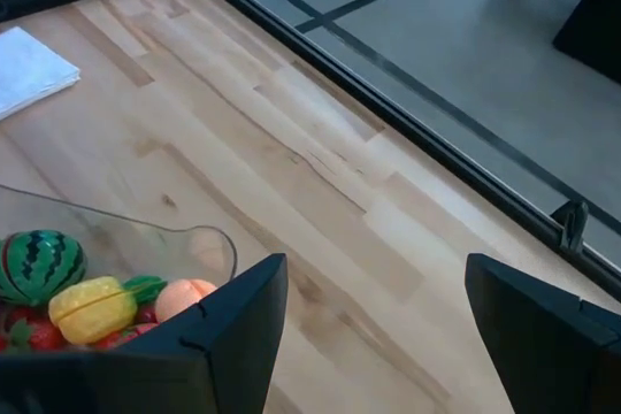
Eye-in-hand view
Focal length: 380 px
[request] Gripper-frame vertical error to the red strawberry at 147,314?
[reply] 0.137 m down
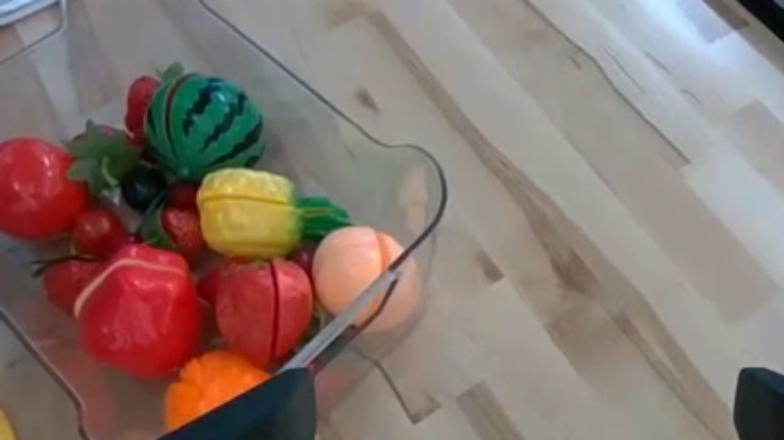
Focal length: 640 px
[request] Gripper-frame vertical error to the striped melon at 205,122?
[reply] 0.019 m up
